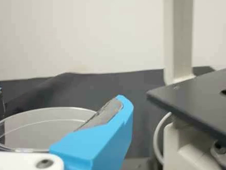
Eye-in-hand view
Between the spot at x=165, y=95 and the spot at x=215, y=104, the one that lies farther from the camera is the spot at x=165, y=95.
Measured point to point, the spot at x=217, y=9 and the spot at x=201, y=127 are 666mm apart.
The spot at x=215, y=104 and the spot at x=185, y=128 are 74mm apart.
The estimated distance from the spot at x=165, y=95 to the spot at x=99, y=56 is 688mm.
